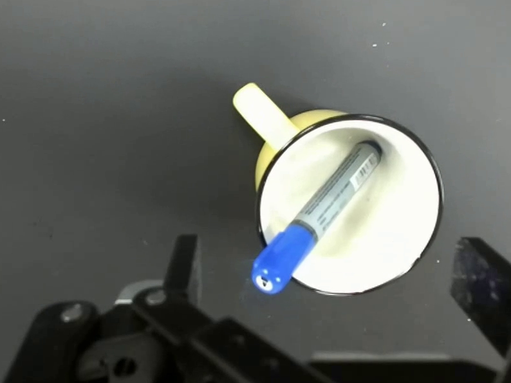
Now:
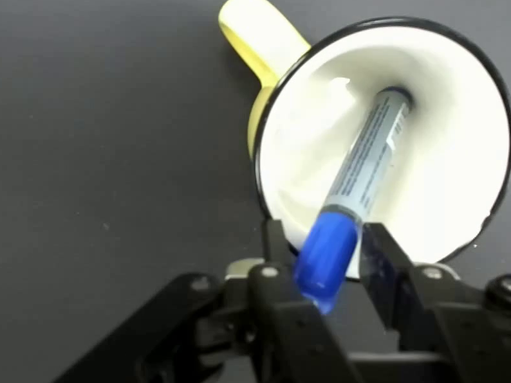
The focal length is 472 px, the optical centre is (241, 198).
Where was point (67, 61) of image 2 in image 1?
[116, 119]
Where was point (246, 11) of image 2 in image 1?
[251, 102]
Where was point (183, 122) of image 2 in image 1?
[204, 165]
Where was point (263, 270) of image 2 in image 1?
on the gripper
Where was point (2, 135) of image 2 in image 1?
[66, 174]
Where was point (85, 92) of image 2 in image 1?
[130, 142]
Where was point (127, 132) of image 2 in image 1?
[161, 172]
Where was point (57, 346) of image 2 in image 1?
hidden
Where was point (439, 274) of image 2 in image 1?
on the gripper
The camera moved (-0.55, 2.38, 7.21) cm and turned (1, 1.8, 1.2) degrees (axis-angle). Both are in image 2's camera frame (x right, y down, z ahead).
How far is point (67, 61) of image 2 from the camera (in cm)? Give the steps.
Match in image 1: (116, 119)
Lens distortion: small
Corrected for the turn = (116, 119) rotated by (-1, -1.8, -1.2) degrees = (99, 130)
Shift in y = 130 - 61 = 69 px
Pixels from centre = 130 - 198 = -68 px
Depth = (focal length × move down - pixels from centre × move ahead) / shift = (472 × 2.38 - (-68) × 7.21) / 69 = (1123.36 - (-490.28)) / 69 = 1613.64 / 69 = 23.4 cm
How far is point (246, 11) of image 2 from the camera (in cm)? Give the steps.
Match in image 1: (251, 102)
Lens distortion: small
Corrected for the turn = (251, 102) rotated by (-1, -1.8, -1.2) degrees = (234, 111)
Shift in y = 111 - 11 = 100 px
Pixels from centre = 111 - 198 = -87 px
Depth = (focal length × move down - pixels from centre × move ahead) / shift = (472 × 2.38 - (-87) × 7.21) / 100 = (1123.36 - (-627.27)) / 100 = 1750.63 / 100 = 17.5 cm
